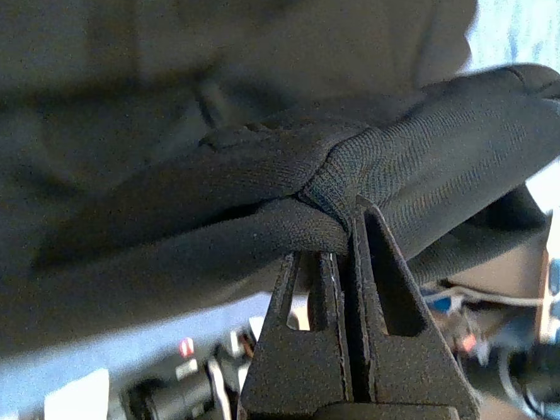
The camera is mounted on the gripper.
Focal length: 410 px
In this photo, does the point at (227,9) lie less than 18cm from the point the shot was taken from? Yes or no?
Answer: No.
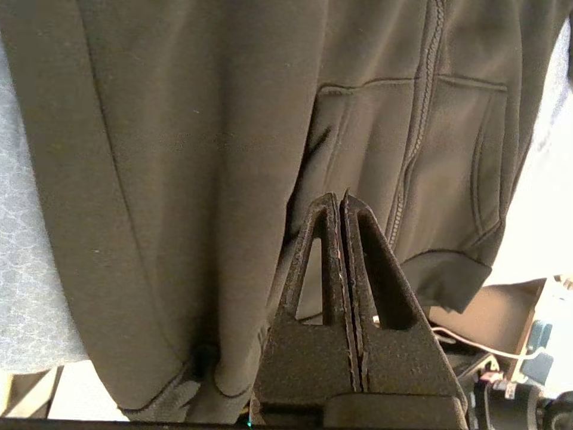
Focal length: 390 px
In this photo, does the point at (271,237) lie less than 10cm from the point the shot was taken from? Yes or no?
Answer: No.
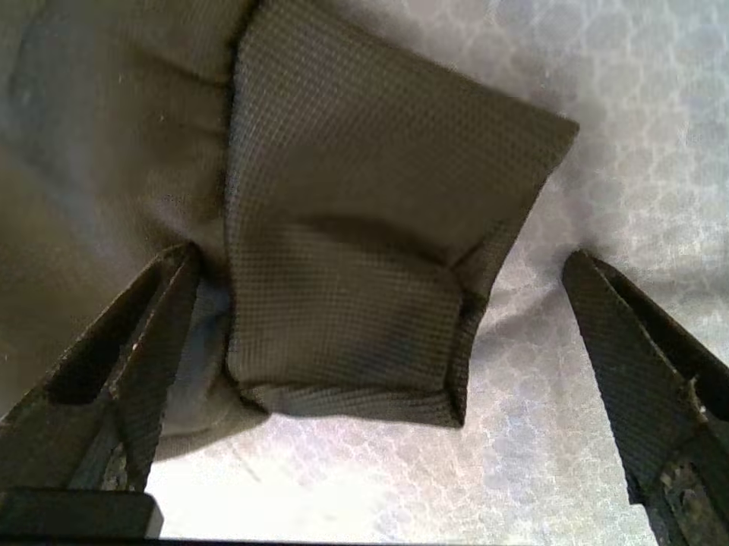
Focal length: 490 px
In this photo, does the point at (519,153) lie less than 7cm from the point the shot was taken from? Yes or no?
Answer: No.
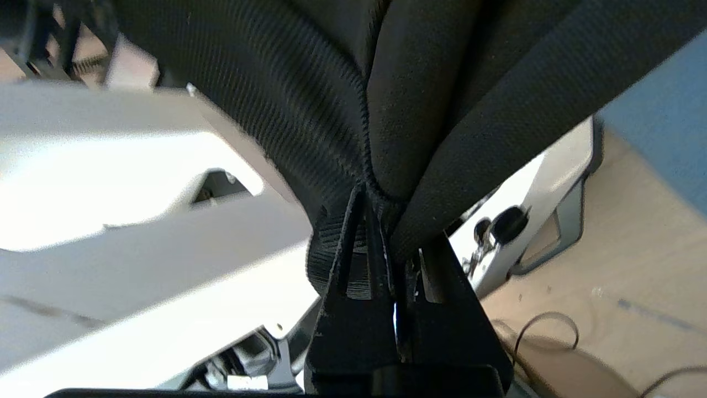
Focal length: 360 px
In this photo, does the point at (633,260) lie less than 50cm from the point the shot was taken from? Yes or no?
Answer: No.
